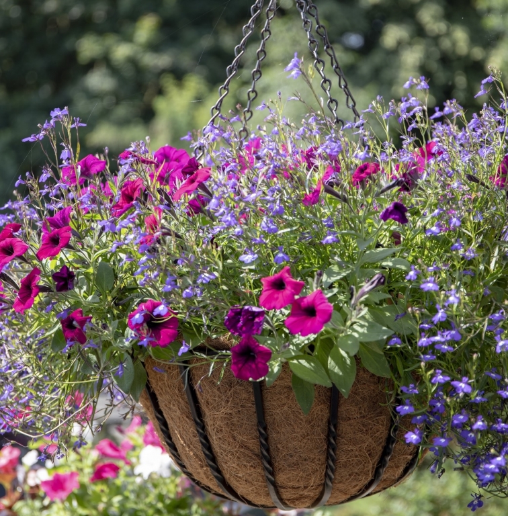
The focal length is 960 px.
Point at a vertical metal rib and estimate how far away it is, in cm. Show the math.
Pixel: (205, 439)
Edge pixels: (179, 366), (235, 500)
Size in pixels = sqrt((235 - 179)**2 + (500 - 366)**2) = 145 px
Physical size ~ 19.0 cm
Depth = focal length * physical size / size in pixels = 960 * 19.0 / 145 = 125.8 cm
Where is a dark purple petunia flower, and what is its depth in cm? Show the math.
Pixel: (250, 359)
Edge pixels: (246, 335), (252, 379)
Size in pixels = sqrt((252 - 246)**2 + (379 - 335)**2) = 44 px
Physical size ~ 4.9 cm
Depth = focal length * physical size / size in pixels = 960 * 4.9 / 44 = 106.9 cm
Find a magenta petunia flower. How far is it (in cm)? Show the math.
Pixel: (154, 323)
Edge pixels: (134, 310), (176, 337)
Size in pixels = sqrt((176 - 134)**2 + (337 - 310)**2) = 50 px
Physical size ~ 5.9 cm
Depth = focal length * physical size / size in pixels = 960 * 5.9 / 50 = 113.3 cm
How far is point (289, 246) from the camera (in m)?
1.199
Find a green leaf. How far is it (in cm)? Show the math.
Pixel: (342, 370)
Edge pixels: (336, 347), (347, 397)
Size in pixels = sqrt((347 - 336)**2 + (397 - 347)**2) = 51 px
Physical size ~ 6.0 cm
Depth = focal length * physical size / size in pixels = 960 * 6.0 / 51 = 112.9 cm
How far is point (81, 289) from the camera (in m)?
1.221
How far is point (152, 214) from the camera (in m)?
1.175
